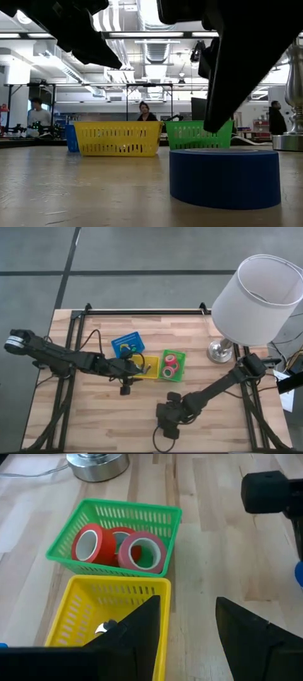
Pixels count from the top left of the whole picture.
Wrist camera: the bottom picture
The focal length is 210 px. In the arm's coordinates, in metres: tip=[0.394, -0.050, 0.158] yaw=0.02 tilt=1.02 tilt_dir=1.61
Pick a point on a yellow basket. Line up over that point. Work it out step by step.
Yellow basket: pixel (76, 611)
Spot straight below the gripper: (184, 668)
Gap right in the image ≈ -0.119 m
Gap up in the image ≈ 0.052 m
Image right, in the arm's axes = (cos(yaw), sin(yaw)) = (cos(0.02), sin(0.02)) = (1.000, 0.020)
Image up, in the arm's axes = (-sin(yaw), cos(yaw)) = (-0.020, 1.000)
Move = gap right × image right + gap up × image up = -0.119 × (1.000, 0.020) + 0.052 × (-0.020, 1.000) = (-0.120, 0.050) m
Target = tip + move = (0.394, -0.050) + (-0.120, 0.050) = (0.274, 0.000) m
Distance to move = √((-0.120)² + 0.050²) = 0.130 m
Lined up before moving (within 0.02 m)? 0.130 ≥ 0.02, so no
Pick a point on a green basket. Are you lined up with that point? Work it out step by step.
Green basket: pixel (165, 514)
Spot straight below the gripper: (184, 668)
Gap right in the image ≈ -0.018 m
Gap up in the image ≈ 0.184 m
Image right, in the arm's axes = (cos(yaw), sin(yaw)) = (cos(0.02), sin(0.02)) = (1.000, 0.020)
Image up, in the arm's axes = (-sin(yaw), cos(yaw)) = (-0.020, 1.000)
Move = gap right × image right + gap up × image up = -0.018 × (1.000, 0.020) + 0.184 × (-0.020, 1.000) = (-0.022, 0.184) m
Target = tip + move = (0.394, -0.050) + (-0.022, 0.184) = (0.372, 0.134) m
Distance to move = √((-0.022)² + 0.184²) = 0.185 m
Lined up (within 0.02 m)? 0.185 ≥ 0.02, so no
